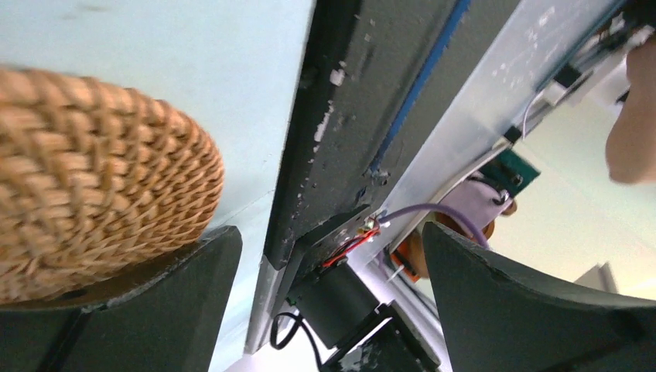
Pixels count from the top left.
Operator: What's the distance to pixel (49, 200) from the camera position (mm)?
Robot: The depth is 64 mm.
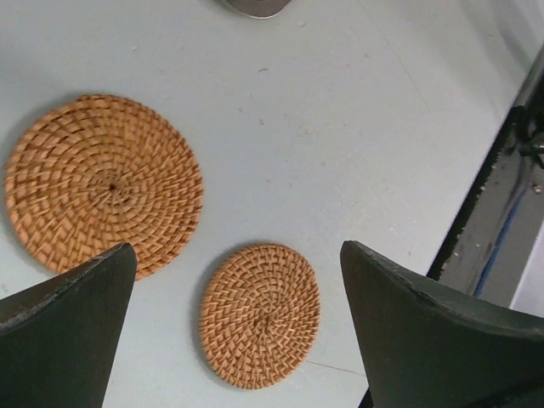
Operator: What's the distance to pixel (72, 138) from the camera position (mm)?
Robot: The depth is 190 mm.
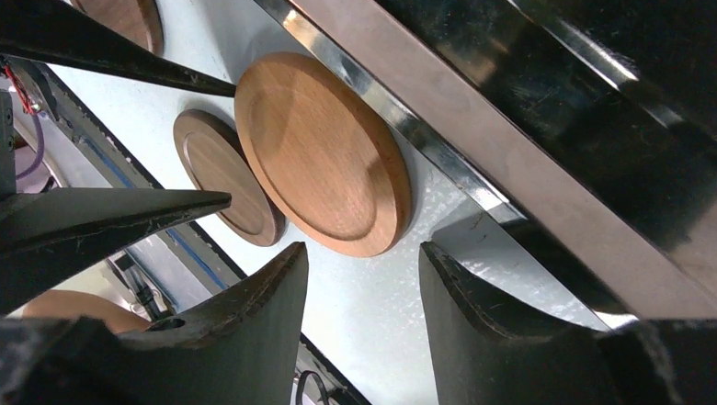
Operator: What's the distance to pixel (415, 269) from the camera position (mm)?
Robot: The depth is 164 mm.
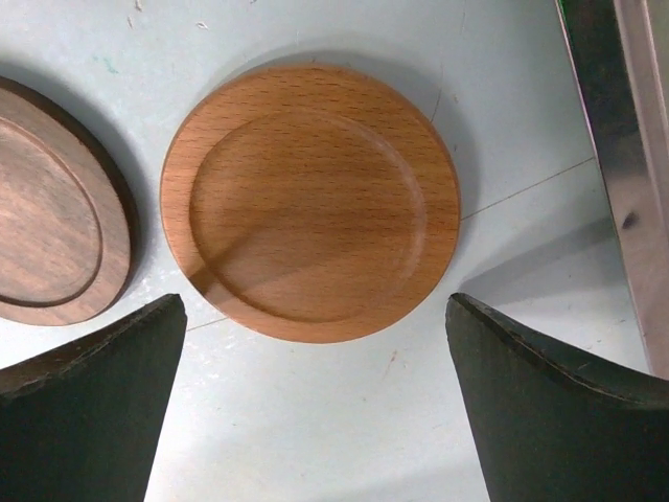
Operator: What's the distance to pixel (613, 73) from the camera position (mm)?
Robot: The depth is 105 mm.
